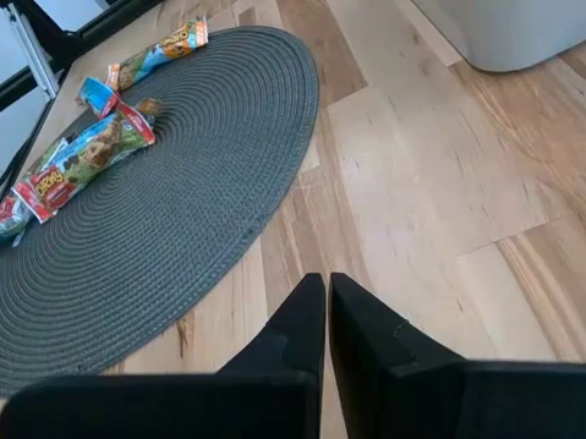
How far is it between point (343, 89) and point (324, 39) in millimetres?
76

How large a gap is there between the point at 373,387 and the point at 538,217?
133 mm

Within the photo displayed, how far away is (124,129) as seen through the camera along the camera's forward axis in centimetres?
33.8

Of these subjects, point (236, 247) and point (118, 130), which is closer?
point (236, 247)

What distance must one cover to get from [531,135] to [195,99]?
10.85 inches

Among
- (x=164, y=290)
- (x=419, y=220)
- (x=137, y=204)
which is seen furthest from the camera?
(x=137, y=204)

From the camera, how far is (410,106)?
0.23 m

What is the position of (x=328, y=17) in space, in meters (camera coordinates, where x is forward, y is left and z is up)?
(0.337, -0.030, 0.171)

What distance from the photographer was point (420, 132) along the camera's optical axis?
21.6 cm

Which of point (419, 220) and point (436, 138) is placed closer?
point (419, 220)

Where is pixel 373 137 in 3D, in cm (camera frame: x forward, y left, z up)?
(23.0, -4.6, 4.7)

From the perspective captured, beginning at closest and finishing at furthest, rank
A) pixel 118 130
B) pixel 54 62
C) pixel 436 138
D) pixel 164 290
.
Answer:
pixel 436 138
pixel 164 290
pixel 118 130
pixel 54 62

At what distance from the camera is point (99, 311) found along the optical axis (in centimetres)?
25.1

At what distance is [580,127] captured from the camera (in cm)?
17.5

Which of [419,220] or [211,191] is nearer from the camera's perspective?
[419,220]

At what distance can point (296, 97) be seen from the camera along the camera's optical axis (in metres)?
0.29

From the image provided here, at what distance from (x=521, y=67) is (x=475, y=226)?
0.09m

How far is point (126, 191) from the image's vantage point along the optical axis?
0.32m

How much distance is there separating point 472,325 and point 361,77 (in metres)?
0.18

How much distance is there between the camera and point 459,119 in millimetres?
209

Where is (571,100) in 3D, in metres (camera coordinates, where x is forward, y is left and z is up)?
(0.185, -0.128, 0.055)

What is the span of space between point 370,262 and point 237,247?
80 mm

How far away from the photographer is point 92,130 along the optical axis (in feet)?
1.15
